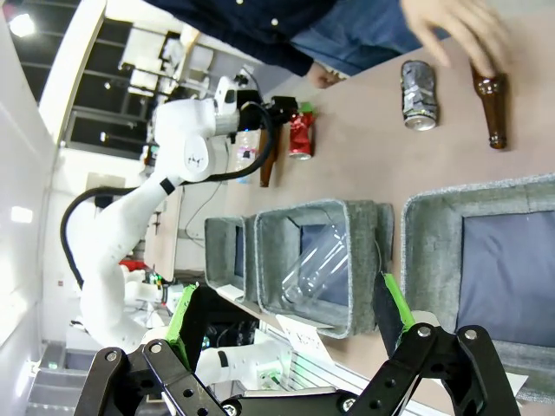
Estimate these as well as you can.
The z-distance from the camera to the spot at pixel x=408, y=391 is 8 cm.
The distance from the spot at pixel x=311, y=41 to the spot at pixel x=444, y=90 is 35 cm.
Of the spot at pixel x=409, y=328 and the spot at pixel x=511, y=242, the one with the larger depth is the spot at pixel x=511, y=242.
Between the spot at pixel x=311, y=41 and the spot at pixel x=371, y=393, the nearer to the camera turns out to be the spot at pixel x=371, y=393.
The distance between the lens and the spot at pixel x=444, y=90 is 38 cm.
The z-distance from the camera to the spot at pixel x=108, y=388 is 8 cm.
A straight line from the spot at pixel x=408, y=391 to the spot at pixel x=511, y=242 would be 30 cm long.
